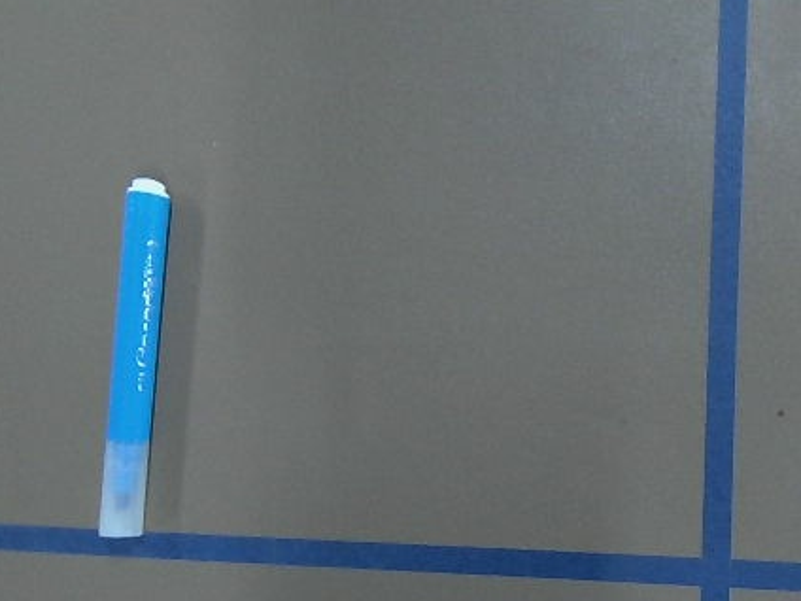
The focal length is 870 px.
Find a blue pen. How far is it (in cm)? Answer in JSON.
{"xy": [148, 203], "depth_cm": 32.4}
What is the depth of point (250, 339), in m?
0.330
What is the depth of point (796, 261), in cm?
31.1
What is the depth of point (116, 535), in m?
0.321
